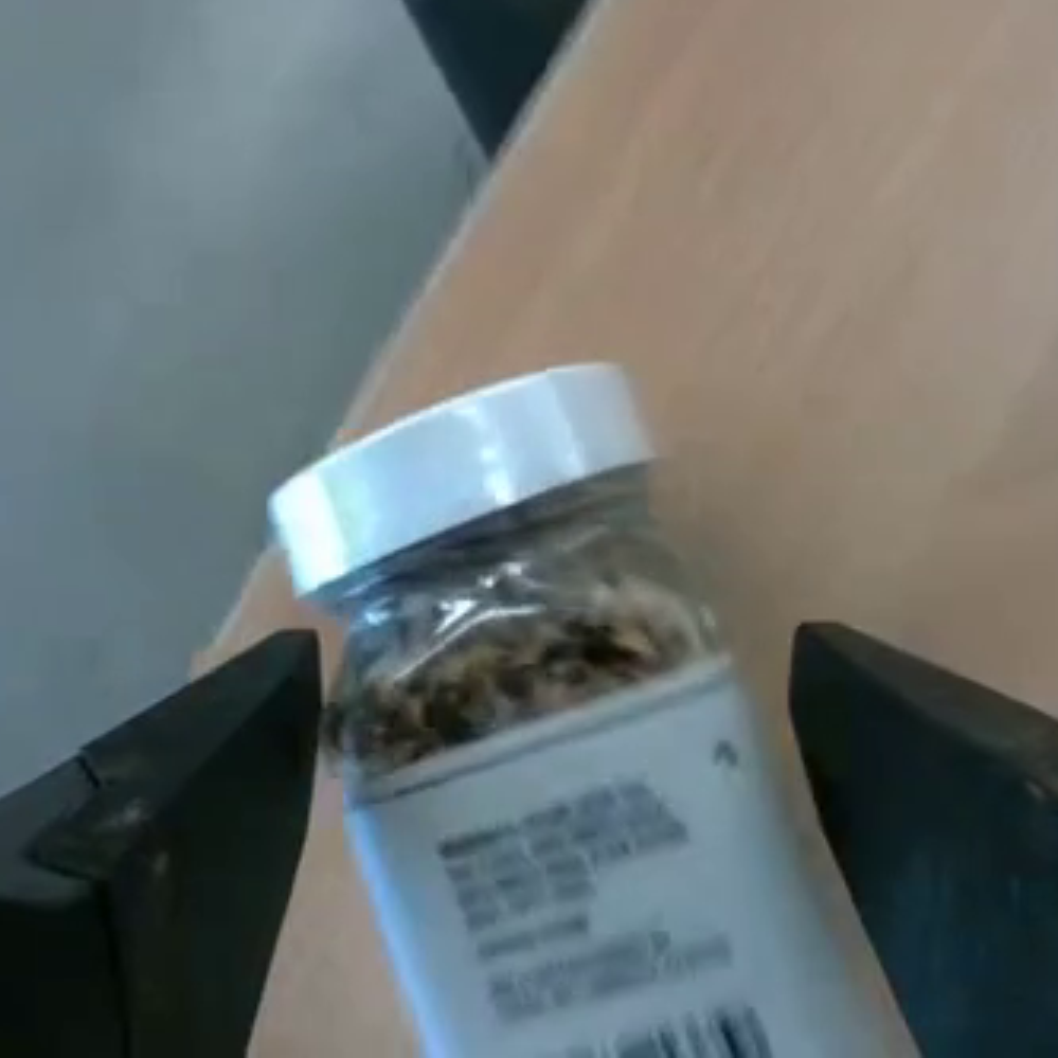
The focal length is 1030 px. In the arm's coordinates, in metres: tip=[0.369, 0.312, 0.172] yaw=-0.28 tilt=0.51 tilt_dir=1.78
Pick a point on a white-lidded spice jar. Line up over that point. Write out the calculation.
White-lidded spice jar: pixel (522, 694)
Going straight down, the gripper lands at: (546, 674)
Error right in the image: about 0.003 m
Error up in the image: about 0.001 m
Image right, in the arm's axes = (cos(yaw), sin(yaw)) = (cos(-0.28), sin(-0.28)) = (0.961, -0.276)
Image up, in the arm's axes = (-sin(yaw), cos(yaw)) = (0.276, 0.961)
Move = error right * image right + error up * image up = 0.003 * (0.961, -0.276) + 0.001 * (0.276, 0.961) = (0.003, 0.000) m
Target = tip + move = (0.369, 0.312) + (0.003, 0.000) = (0.372, 0.312) m
Length of the move = sqrt(0.003^2 + 0.000^2) = 0.003 m
Lined up to begin with (within 0.02 m)? 0.003 < 0.02, so yes
